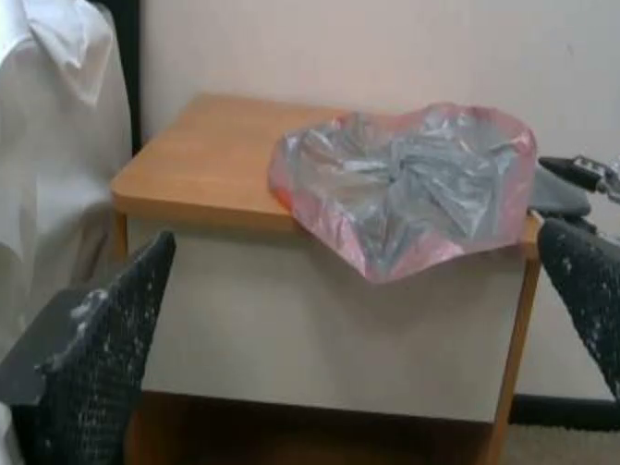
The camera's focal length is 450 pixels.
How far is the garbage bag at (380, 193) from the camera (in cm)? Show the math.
Physical size ≈ 20.9 cm
Edges: (296, 219), (535, 148)
Size in pixels = sqrt((535 - 296)^2 + (219 - 148)^2) = 249 px
Depth = focal length * physical size / size in pixels = 450 * 20.9 / 249 = 37.8 cm
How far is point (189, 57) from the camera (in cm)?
68.6
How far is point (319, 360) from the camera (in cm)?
45.2
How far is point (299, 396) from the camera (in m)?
0.463
